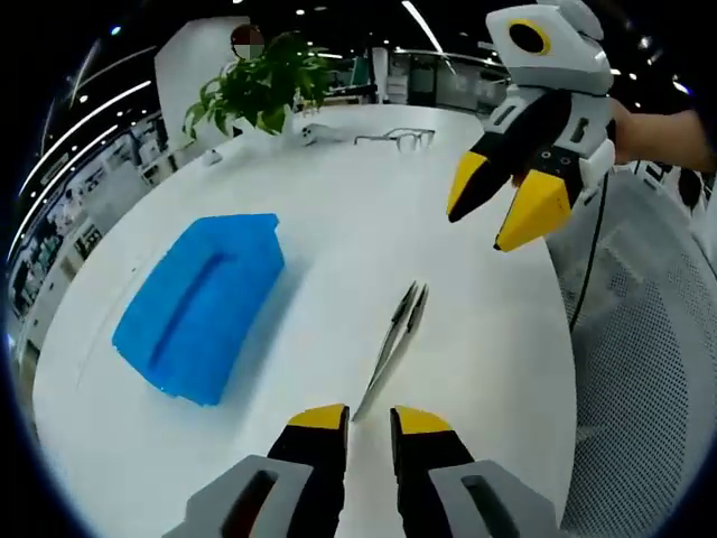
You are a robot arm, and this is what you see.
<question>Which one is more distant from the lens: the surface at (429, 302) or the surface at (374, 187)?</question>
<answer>surface at (374, 187)</answer>
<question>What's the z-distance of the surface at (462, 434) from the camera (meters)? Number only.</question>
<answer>0.123</answer>
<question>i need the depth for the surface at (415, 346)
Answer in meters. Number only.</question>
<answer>0.165</answer>
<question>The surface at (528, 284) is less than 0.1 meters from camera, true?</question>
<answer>no</answer>
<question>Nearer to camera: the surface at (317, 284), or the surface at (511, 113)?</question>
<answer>surface at (511, 113)</answer>
